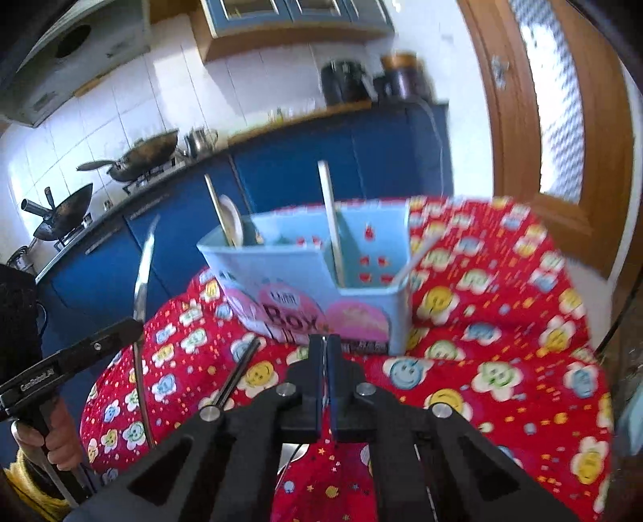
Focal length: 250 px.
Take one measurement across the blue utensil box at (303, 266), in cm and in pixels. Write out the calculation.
Real size ≈ 12.5 cm
Opposite edges: (303, 209), (304, 344)
Apparent size = √((304 - 303)² + (344 - 209)²) = 135 px
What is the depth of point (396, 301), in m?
0.16
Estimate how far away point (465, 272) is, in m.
0.24
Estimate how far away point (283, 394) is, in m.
0.07
